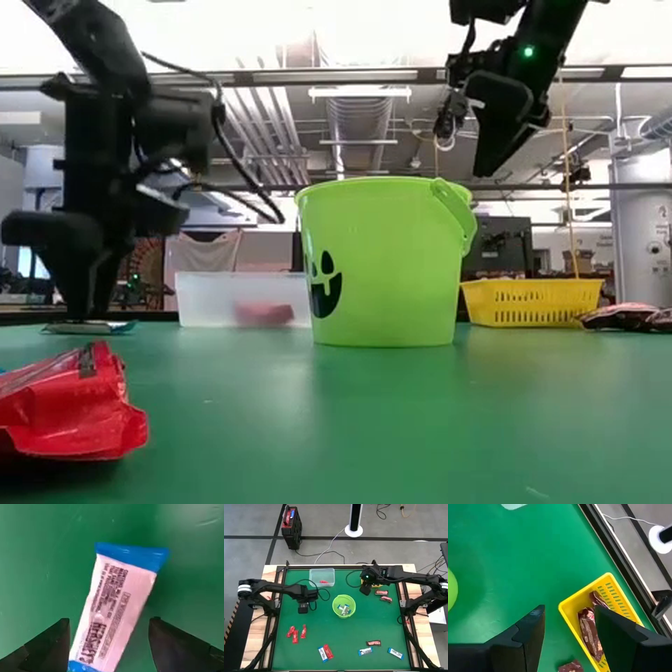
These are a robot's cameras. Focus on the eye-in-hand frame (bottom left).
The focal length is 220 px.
[INFO] fingers-to-blue-and-white bar near (x=119, y=611) vertical offset, gripper frame: Up: 0.6 cm.
[INFO] the blue-and-white bar near (x=119, y=611) camera depth: 11.2 cm.
[INFO] sideways offset of the blue-and-white bar near (x=119, y=611) from fingertips: Right: 0.5 cm.
